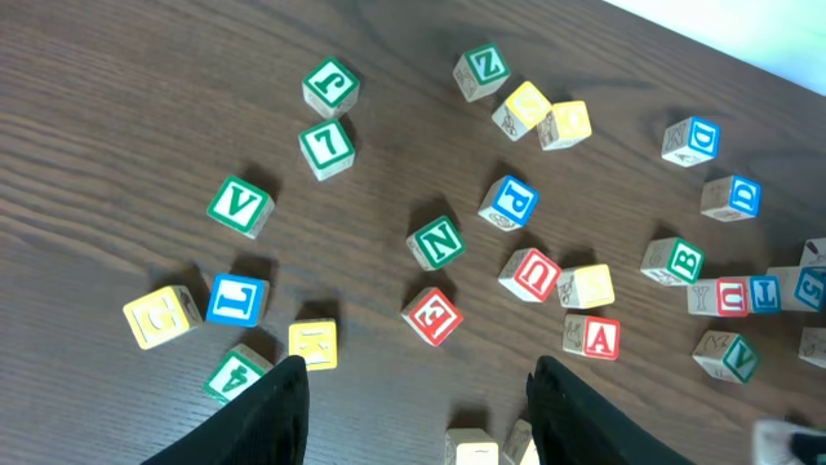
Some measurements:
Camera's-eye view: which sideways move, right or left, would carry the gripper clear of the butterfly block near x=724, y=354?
left
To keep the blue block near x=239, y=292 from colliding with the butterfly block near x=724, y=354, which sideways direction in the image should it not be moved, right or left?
right
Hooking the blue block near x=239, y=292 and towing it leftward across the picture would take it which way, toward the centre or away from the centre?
away from the centre
